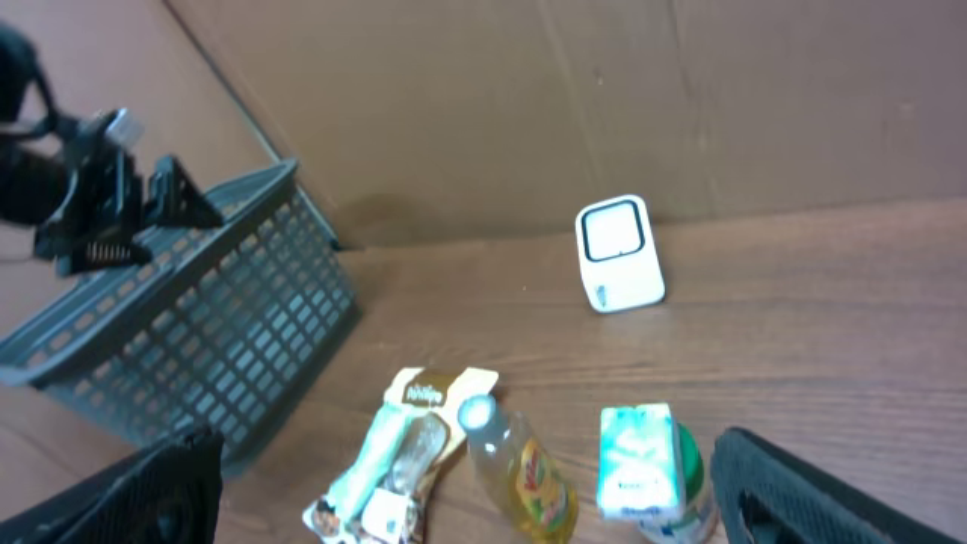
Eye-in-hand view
- Please report the distance between the fingertips and the yellow bottle seen at [529, 490]. Use cm. A rough figure will do. Use a full sentence.
- Right now, the yellow bottle seen at [529, 490] is 31 centimeters from the gripper tips.
- Can you tell which is nearer the fingertips, the snack bag seen at [367, 513] or the green-lidded jar seen at [703, 516]? Use a full sentence.
- Measured against the snack bag seen at [367, 513] and the green-lidded jar seen at [703, 516], the gripper tips sit closer to the green-lidded jar.
